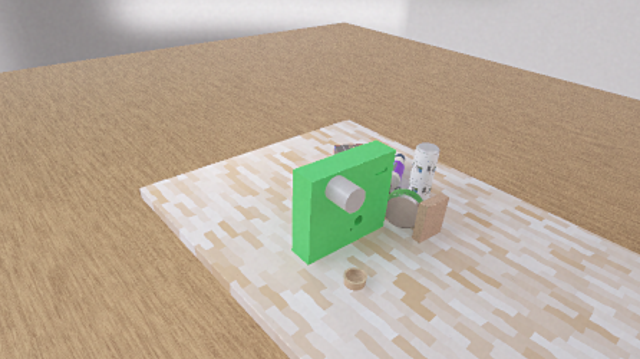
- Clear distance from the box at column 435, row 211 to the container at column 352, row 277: 16.7 cm
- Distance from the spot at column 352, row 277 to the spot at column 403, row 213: 20.2 cm
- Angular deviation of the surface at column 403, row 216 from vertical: 0 deg
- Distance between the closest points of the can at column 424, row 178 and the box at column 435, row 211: 9.9 cm
